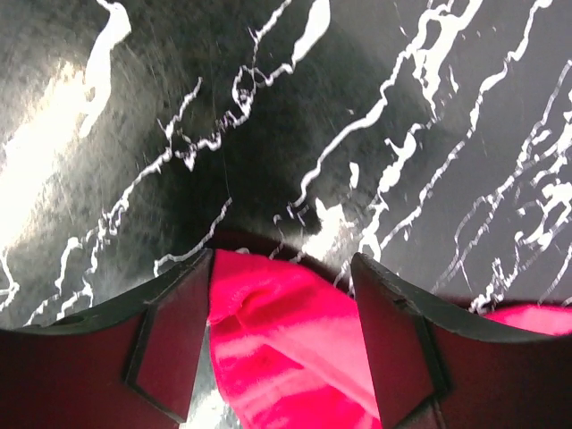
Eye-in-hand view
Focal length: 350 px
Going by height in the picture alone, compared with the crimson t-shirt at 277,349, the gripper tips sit higher.
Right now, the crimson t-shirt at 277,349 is 4.2 cm from the gripper tips.
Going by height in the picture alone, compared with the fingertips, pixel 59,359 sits lower.
